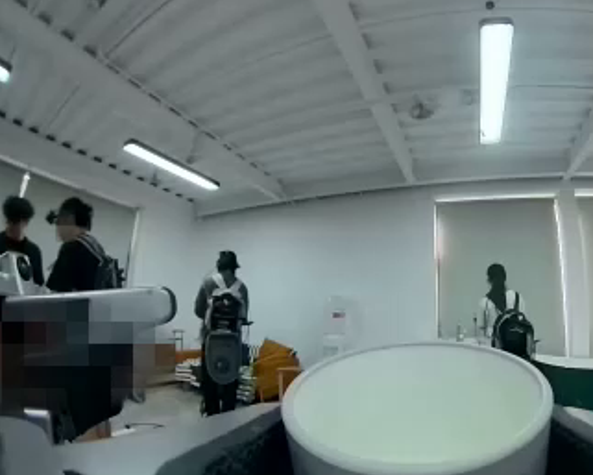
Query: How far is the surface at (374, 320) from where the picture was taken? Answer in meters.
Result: approx. 3.66 metres
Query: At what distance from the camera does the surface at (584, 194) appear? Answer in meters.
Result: approx. 2.43 metres
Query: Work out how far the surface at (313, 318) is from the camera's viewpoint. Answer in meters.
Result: approx. 4.17 metres
